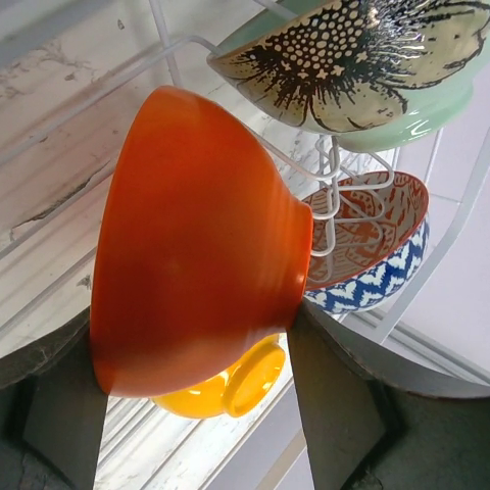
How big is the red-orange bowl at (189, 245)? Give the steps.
Physical size ≈ 8.3 cm
Edges: (175, 390), (231, 114)
Size in the image = sqrt((231 - 175)^2 + (390 - 114)^2) = 282 px
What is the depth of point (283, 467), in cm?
27.6
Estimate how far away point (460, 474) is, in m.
0.05
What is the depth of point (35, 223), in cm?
18.2
